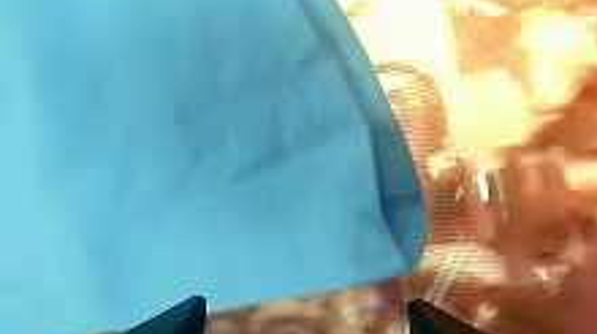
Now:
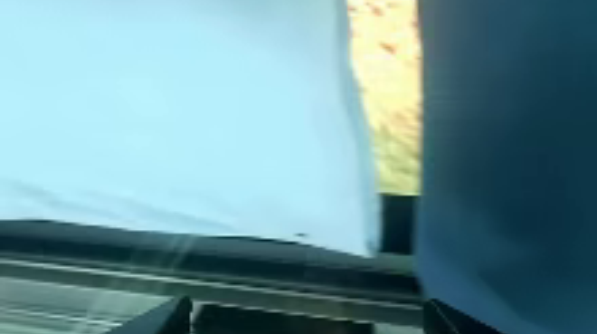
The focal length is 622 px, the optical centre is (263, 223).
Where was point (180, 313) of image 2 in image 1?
on the gripper
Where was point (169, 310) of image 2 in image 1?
on the gripper
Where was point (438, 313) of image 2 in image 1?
on the gripper
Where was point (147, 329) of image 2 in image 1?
on the gripper
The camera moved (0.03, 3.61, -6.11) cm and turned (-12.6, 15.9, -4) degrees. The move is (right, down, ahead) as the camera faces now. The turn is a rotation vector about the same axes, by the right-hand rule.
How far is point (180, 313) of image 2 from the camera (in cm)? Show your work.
Same point in image 1: it moves with the camera, so can't triangulate
Depth: about 15.8 cm
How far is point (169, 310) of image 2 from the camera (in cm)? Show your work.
Same point in image 1: it moves with the camera, so can't triangulate
Depth: about 15.4 cm
